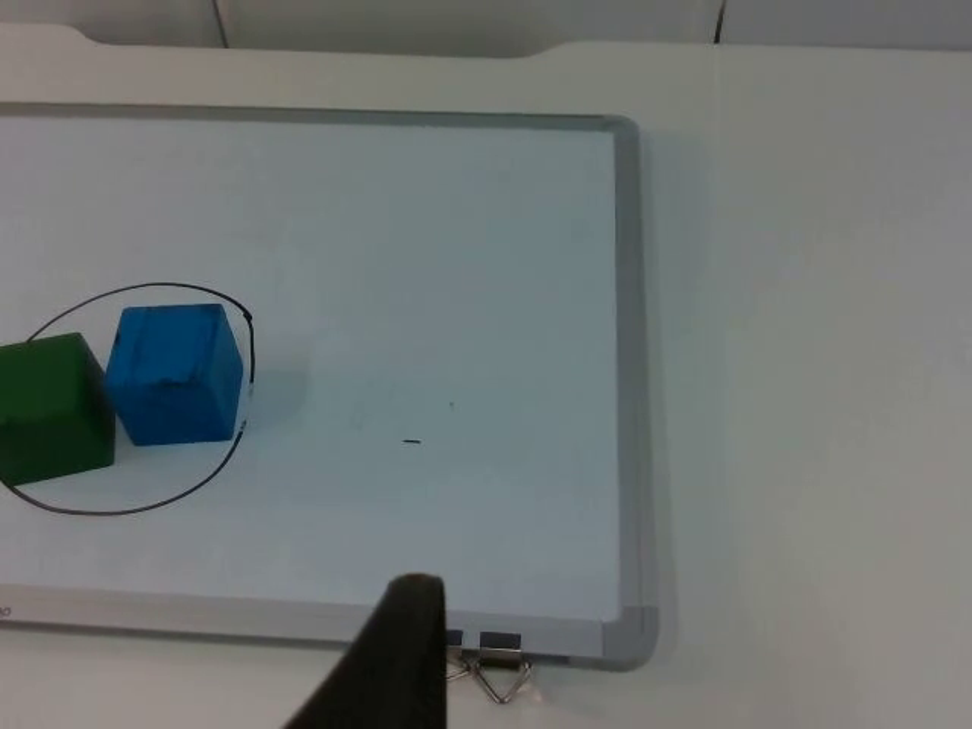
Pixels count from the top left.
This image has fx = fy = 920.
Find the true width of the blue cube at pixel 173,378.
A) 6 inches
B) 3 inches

B) 3 inches

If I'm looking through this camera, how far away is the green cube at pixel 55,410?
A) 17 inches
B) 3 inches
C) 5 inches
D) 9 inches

A) 17 inches

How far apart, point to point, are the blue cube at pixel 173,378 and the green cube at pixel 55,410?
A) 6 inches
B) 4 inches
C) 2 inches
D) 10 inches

C) 2 inches

